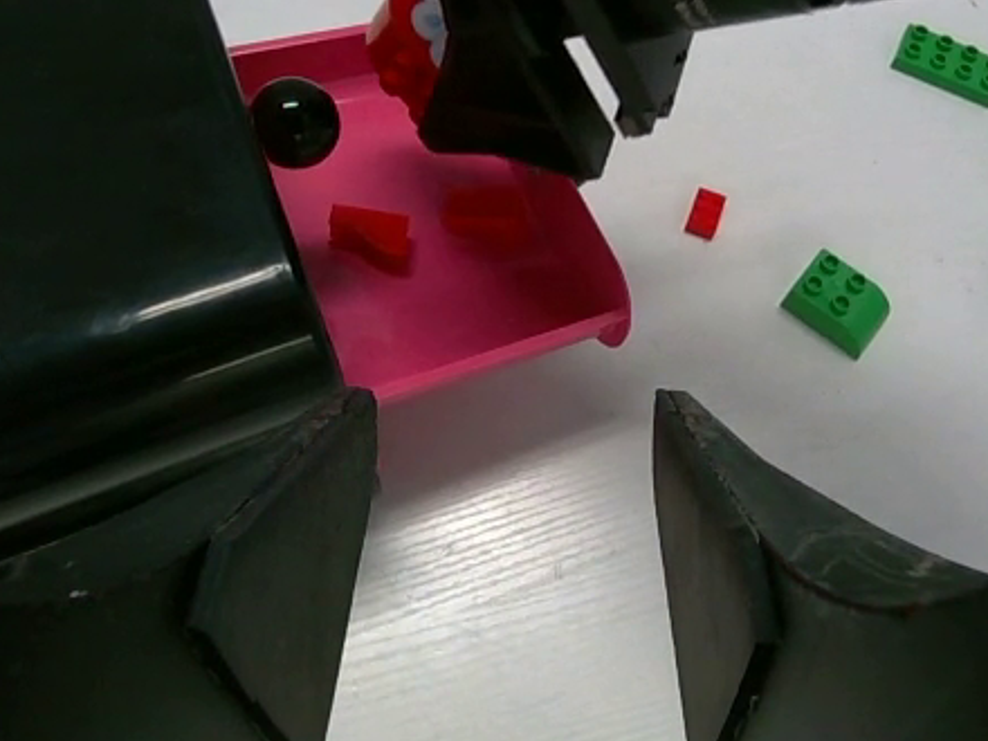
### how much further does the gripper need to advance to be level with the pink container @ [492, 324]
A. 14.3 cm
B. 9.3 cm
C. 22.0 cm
A

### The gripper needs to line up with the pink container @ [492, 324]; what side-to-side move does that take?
Left 1.6 cm.

